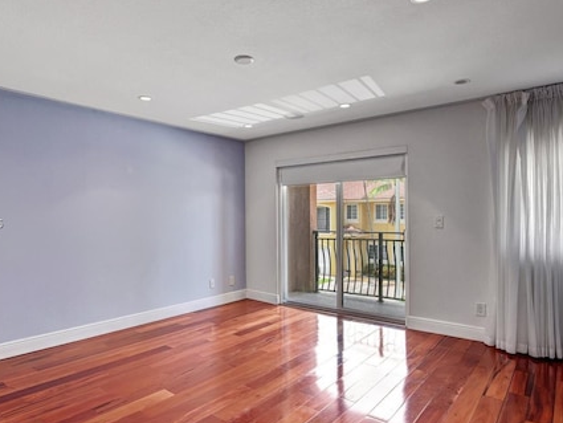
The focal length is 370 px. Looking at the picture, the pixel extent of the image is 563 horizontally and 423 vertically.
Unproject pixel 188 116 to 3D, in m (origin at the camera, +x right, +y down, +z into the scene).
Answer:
(-1.11, -1.12, 4.38)

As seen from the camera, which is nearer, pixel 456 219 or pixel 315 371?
pixel 315 371

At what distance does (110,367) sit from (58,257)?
134cm

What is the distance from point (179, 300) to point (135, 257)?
90cm

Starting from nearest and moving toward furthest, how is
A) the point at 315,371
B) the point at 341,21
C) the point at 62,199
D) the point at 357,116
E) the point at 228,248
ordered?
the point at 341,21 < the point at 315,371 < the point at 62,199 < the point at 357,116 < the point at 228,248

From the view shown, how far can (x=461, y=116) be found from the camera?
4098 mm

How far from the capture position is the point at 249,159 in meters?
5.94

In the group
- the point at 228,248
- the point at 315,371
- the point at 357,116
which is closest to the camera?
the point at 315,371

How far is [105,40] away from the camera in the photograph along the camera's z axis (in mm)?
2471

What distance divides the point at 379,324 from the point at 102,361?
10.1ft

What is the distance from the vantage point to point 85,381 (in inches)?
114

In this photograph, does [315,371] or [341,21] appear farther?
[315,371]

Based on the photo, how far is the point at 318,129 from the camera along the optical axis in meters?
5.18

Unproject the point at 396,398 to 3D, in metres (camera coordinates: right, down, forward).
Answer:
(0.82, 1.35, 2.70)

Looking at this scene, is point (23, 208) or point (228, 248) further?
point (228, 248)

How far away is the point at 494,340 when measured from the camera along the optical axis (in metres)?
3.81

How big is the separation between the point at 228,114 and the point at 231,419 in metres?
3.23

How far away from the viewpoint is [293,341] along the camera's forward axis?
3895 mm

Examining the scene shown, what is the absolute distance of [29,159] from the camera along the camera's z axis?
11.7 ft

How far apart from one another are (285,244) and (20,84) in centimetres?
378

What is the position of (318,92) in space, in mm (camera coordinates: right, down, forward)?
(345, -1149, 3682)

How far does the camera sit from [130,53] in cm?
268

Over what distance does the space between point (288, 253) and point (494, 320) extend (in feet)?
9.19
